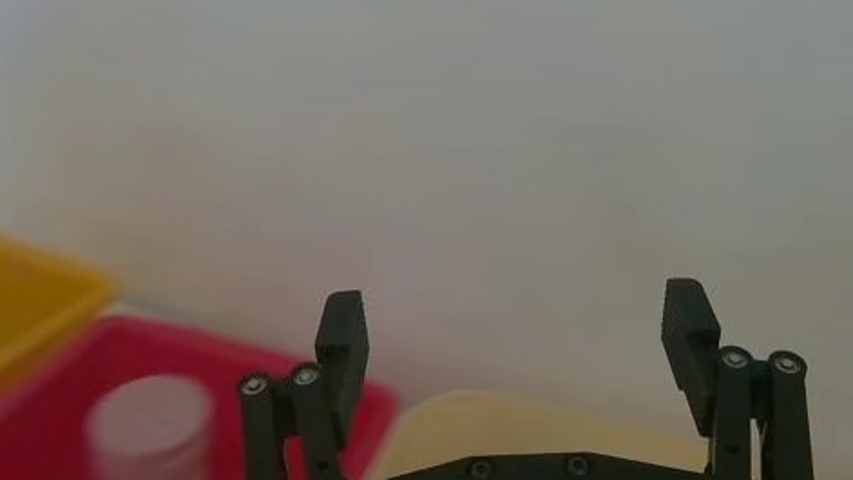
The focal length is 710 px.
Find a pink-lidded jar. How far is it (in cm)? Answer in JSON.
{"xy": [147, 432], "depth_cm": 31.2}
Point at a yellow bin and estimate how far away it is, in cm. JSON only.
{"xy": [2, 301], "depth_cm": 43.0}
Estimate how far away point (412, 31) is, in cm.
38.5
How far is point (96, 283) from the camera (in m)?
0.417
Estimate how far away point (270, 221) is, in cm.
45.5
